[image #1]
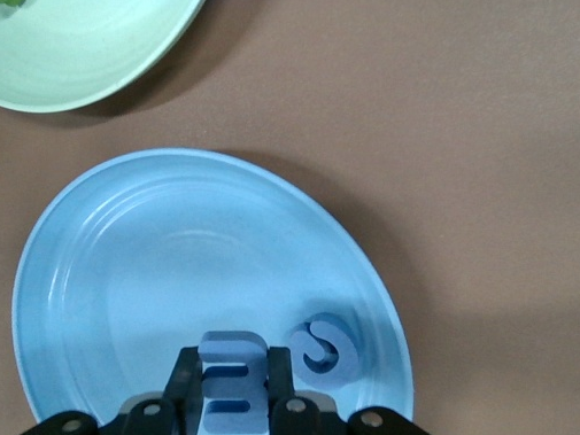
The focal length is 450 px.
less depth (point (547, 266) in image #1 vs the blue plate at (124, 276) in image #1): point (547, 266) in image #1
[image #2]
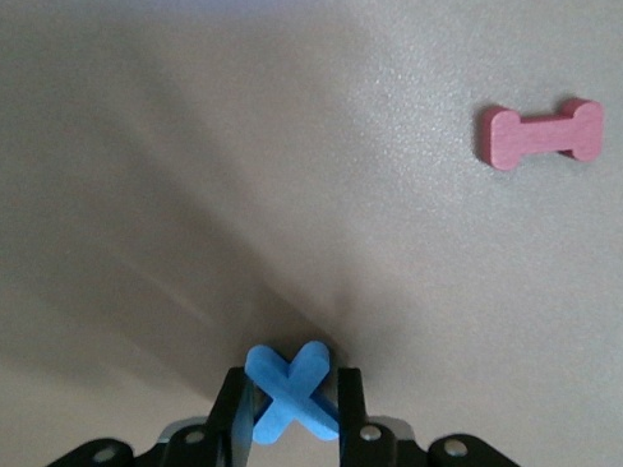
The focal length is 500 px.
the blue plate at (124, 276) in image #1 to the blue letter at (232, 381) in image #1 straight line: 104 mm
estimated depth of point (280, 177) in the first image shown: 202 mm
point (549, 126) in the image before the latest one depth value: 172 mm
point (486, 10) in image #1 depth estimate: 171 mm
